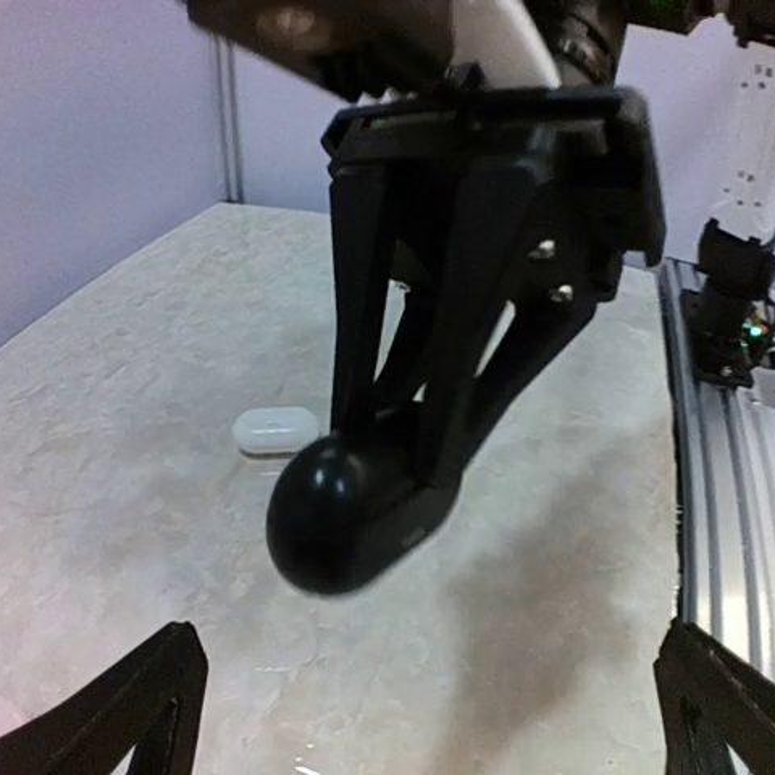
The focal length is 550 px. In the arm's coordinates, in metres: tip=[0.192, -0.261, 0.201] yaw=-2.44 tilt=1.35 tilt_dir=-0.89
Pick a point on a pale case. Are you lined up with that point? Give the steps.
Pale case: at (275, 430)
Going straight down, the gripper lands: below the picture
Error right in the picture ≈ -0.104 m
Error up in the picture ≈ 0.254 m
Picture right, in the arm's axes = (cos(yaw), sin(yaw)) = (cos(-2.44), sin(-2.44)) = (-0.764, -0.645)
Picture up, in the arm's axes = (-sin(yaw), cos(yaw)) = (0.645, -0.764)
Move = error right × picture right + error up × picture up = -0.104 × (-0.764, -0.645) + 0.254 × (0.645, -0.764) = (0.243, -0.127) m
Target = tip + move = (0.192, -0.261) + (0.243, -0.127) = (0.435, -0.388) m
Length of the move = √(0.243² + (-0.127)²) = 0.274 m
Lined up (within 0.02 m)? 0.274 ≥ 0.02, so no
